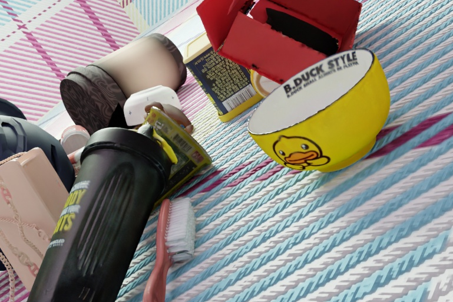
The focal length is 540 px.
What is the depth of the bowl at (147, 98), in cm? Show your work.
Edge pixels: (124, 115), (177, 95)
Actual size ~ 10.4 cm
Size in the image = sqrt((177 - 124)**2 + (115 - 95)**2) = 57 px
Depth = focal length * actual size / size in the image = 540 * 10.4 / 57 = 98.5 cm
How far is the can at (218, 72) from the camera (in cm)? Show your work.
Edge pixels: (196, 37), (244, 111)
Actual size ~ 12.7 cm
Size in the image = sqrt((244 - 196)**2 + (111 - 37)**2) = 88 px
Depth = focal length * actual size / size in the image = 540 * 12.7 / 88 = 77.9 cm
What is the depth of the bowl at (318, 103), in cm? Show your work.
Edge pixels: (257, 145), (384, 73)
Actual size ~ 12.4 cm
Size in the image = sqrt((384 - 257)**2 + (145 - 73)**2) = 146 px
Depth = focal length * actual size / size in the image = 540 * 12.4 / 146 = 45.9 cm
